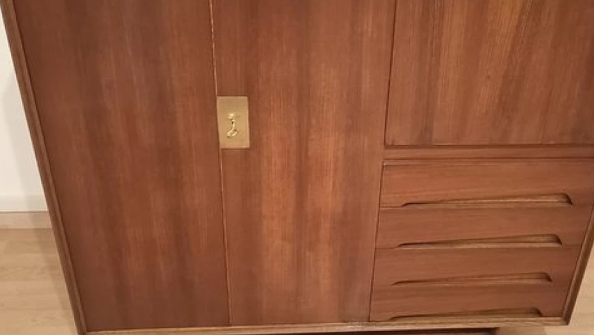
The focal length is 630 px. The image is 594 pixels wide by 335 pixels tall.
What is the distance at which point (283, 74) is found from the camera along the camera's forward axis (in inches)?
47.6

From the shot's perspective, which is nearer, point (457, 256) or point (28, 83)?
point (28, 83)

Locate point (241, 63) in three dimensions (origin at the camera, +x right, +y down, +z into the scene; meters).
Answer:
(-0.10, -0.20, 1.19)

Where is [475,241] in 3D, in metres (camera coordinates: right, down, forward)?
(0.43, 0.18, 1.46)

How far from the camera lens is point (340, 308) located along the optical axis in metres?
1.56

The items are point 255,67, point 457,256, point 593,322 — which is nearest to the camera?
point 255,67

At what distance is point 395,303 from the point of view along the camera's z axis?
1547mm

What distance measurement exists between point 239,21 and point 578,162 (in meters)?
0.78

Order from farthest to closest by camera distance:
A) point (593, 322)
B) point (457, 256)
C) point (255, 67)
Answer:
point (593, 322) > point (457, 256) > point (255, 67)

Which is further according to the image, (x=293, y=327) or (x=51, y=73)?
(x=293, y=327)

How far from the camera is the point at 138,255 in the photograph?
145 cm

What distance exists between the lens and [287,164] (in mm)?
1318

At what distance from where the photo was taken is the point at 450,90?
4.03 feet

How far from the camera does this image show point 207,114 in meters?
1.25

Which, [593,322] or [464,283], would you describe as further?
[593,322]

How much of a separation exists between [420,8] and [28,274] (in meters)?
1.51

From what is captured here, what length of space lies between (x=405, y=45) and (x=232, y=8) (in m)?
0.33

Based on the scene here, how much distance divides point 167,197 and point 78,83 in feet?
0.98

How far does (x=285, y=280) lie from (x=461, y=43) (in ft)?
2.26

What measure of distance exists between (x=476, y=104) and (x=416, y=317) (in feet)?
2.05

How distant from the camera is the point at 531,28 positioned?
117cm

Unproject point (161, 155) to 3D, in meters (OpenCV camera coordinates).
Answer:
(-0.28, -0.02, 1.30)

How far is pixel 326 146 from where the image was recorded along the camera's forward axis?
130 centimetres
